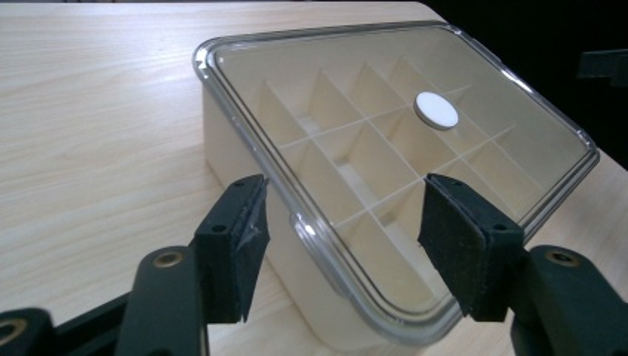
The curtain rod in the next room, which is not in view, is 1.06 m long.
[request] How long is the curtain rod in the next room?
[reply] 1.06 m long
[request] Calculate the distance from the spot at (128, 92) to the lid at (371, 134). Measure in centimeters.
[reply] 20.0
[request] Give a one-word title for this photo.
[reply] Organizer
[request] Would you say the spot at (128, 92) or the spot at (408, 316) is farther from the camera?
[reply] spot at (128, 92)
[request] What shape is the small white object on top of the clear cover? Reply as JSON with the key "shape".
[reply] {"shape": "round"}
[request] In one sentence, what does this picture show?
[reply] A black two-fingered gripper is positioned over a cream-colored compartment box with a clear cover, resting on a light wood-grain surface.
